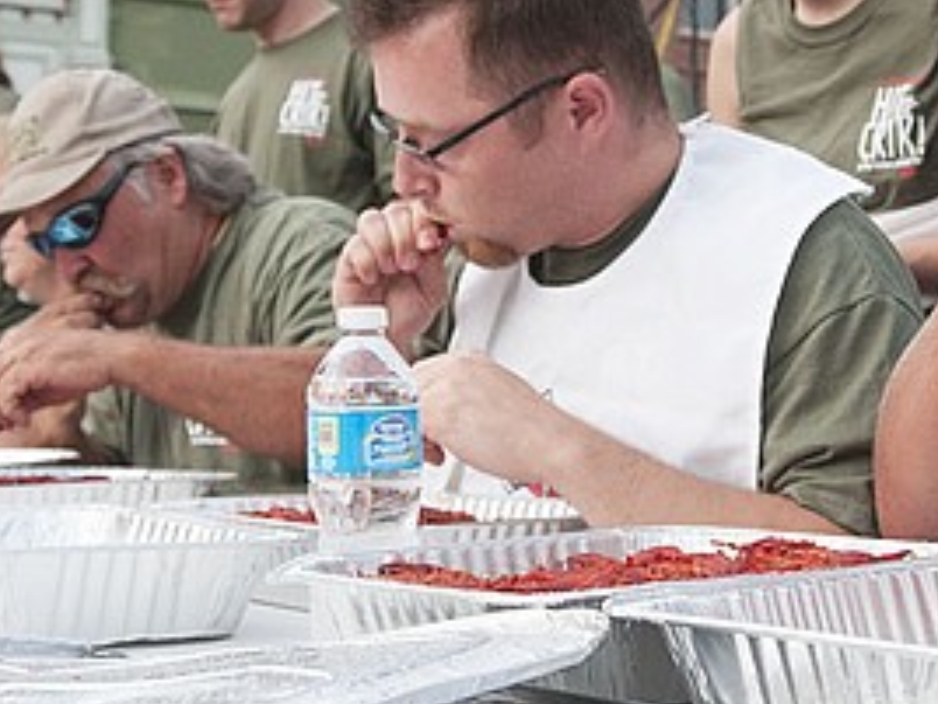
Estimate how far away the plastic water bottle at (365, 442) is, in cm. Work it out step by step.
Opposite edges: (354, 305), (371, 547)
Actual span ≈ 19.2 cm
Apparent span = √((371 − 354)² + (547 − 305)²) = 243 px
Focal length ≈ 2050 px
Depth = focal length × actual span / apparent span = 2050 × 19.2 / 243 = 162.0 cm
